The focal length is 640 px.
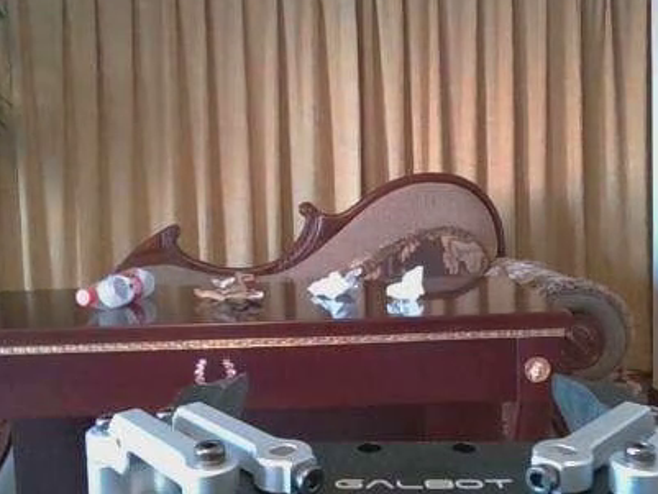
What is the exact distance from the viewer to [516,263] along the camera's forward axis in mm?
2366

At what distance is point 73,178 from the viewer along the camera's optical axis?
3.22 metres

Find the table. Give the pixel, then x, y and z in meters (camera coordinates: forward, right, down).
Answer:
[215, 348], at (1.082, -0.186, 0.168)

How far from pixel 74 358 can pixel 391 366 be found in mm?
527

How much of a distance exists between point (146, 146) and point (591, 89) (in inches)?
88.59

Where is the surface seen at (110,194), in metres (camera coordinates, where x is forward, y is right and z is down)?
(3.226, -1.069, -0.260)

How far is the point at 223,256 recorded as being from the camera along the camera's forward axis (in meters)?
3.23

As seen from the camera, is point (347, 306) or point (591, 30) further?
point (591, 30)

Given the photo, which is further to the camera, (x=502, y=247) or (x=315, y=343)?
(x=502, y=247)

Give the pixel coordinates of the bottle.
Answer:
[117, 288]

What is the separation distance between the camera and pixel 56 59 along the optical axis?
3.17 m

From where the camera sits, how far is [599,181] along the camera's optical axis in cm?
321.2

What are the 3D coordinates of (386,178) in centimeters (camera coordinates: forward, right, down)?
(319.9, 29.1, -34.6)

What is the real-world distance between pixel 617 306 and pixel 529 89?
1694 mm

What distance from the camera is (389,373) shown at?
3.527ft

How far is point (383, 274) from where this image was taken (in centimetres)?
240.7

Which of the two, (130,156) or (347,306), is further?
(130,156)

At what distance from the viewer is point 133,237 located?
323.6cm

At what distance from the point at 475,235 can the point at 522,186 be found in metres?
0.78
